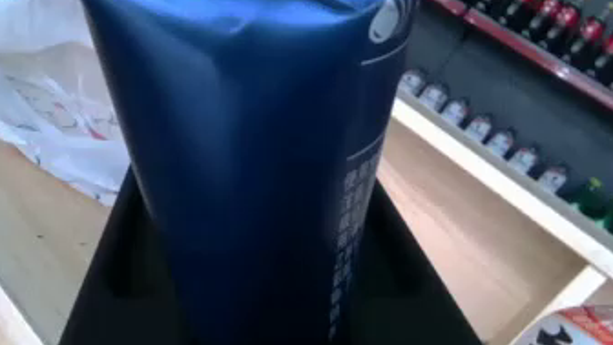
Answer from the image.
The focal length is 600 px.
sensor-to-spot at (597, 125) distance: 1.99 meters
the spot at (15, 157) vs the spot at (435, 81) nearer camera: the spot at (15, 157)
range the spot at (435, 81) to the spot at (46, 165): 1.87 meters
distance the spot at (484, 282) to the spot at (491, 101): 1.48 meters
the spot at (553, 179) vs the spot at (484, 282) farther: the spot at (553, 179)
